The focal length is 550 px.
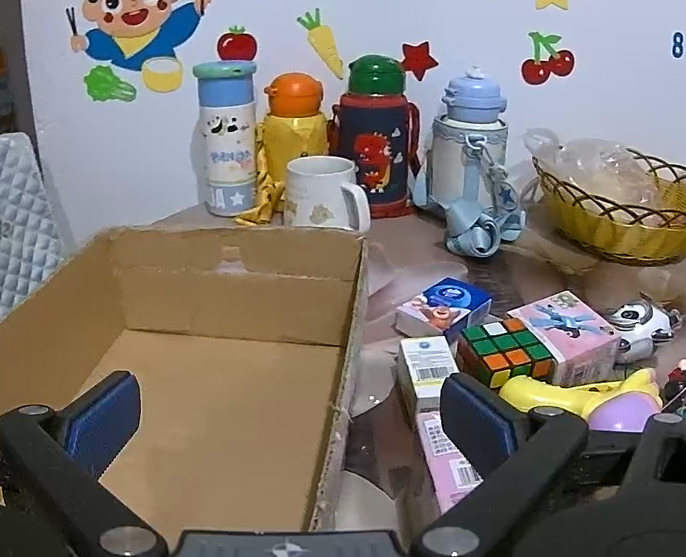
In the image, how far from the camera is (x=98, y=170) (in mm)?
799

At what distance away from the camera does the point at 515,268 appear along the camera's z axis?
1.907 feet

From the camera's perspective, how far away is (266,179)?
0.692 m

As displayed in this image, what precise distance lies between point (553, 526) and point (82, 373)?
1.320 feet

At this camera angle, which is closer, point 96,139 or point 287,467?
point 287,467

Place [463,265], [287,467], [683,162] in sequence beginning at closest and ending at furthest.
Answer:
[287,467] → [463,265] → [683,162]

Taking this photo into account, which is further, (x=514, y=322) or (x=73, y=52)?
(x=73, y=52)

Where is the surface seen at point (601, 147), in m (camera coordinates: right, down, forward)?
(0.293, -0.142, 0.559)

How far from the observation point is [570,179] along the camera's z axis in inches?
22.36

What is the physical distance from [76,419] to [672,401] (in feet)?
1.114

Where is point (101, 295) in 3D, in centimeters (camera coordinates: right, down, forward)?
(-19.9, 1.6, 42.5)

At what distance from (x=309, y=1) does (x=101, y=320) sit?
491 mm

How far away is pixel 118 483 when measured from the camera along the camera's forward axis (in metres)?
0.311

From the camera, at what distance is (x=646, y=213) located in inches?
20.53

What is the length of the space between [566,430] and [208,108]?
0.628 meters

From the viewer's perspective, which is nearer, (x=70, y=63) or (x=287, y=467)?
(x=287, y=467)

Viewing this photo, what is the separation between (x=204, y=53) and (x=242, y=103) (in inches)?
5.31

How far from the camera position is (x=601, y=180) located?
0.552 meters

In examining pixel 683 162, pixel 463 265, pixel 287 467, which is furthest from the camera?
pixel 683 162

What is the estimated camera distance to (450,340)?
44.3 centimetres

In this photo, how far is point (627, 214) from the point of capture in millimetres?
536

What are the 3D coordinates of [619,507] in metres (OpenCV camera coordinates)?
(0.038, 0.032, 0.064)

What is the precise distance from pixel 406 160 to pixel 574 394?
1.417 feet
